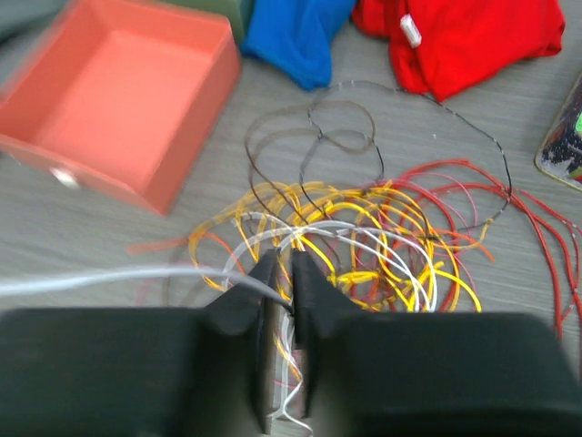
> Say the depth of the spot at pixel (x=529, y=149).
Looks like 0.344 m.
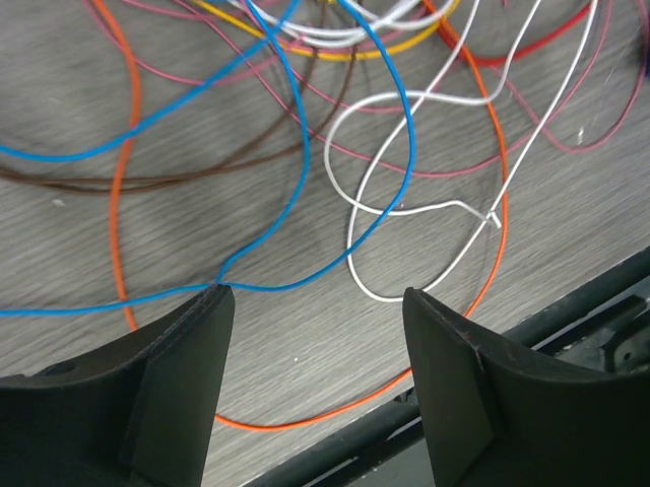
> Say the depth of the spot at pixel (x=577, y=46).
Looks like 0.196 m.
